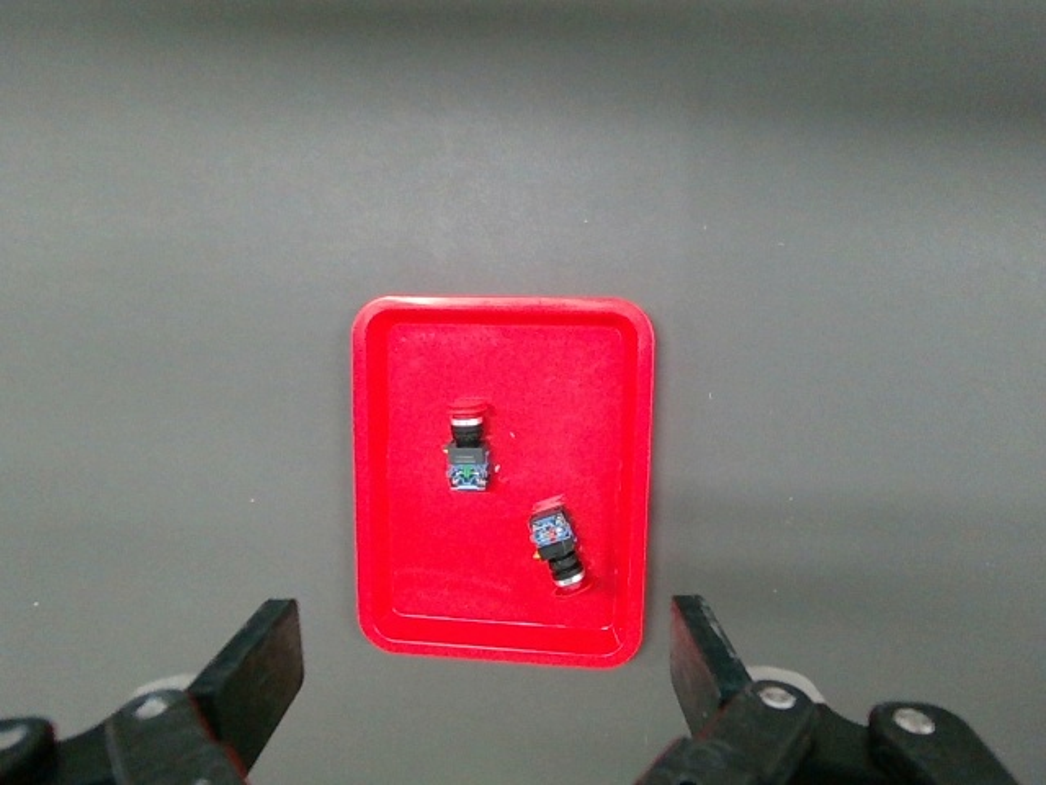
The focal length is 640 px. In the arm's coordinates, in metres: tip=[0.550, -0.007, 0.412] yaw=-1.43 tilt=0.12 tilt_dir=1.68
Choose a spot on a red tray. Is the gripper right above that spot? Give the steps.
Red tray: at (561, 368)
Where the gripper would land: (573, 428)
Gap right in the image ~ -0.010 m
Gap up in the image ~ 0.055 m
Image right, in the arm's axes = (cos(yaw), sin(yaw)) = (cos(-1.43), sin(-1.43)) = (0.140, -0.990)
Image up, in the arm's axes = (-sin(yaw), cos(yaw)) = (0.990, 0.140)
Move = gap right * image right + gap up * image up = -0.010 * (0.140, -0.990) + 0.055 * (0.990, 0.140) = (0.053, 0.018) m
Target = tip + move = (0.550, -0.007) + (0.053, 0.018) = (0.603, 0.011) m
Length of the move = sqrt(0.053**2 + 0.018**2) = 0.056 m
Lined up (within 0.02 m)? 0.056 >= 0.02, so no
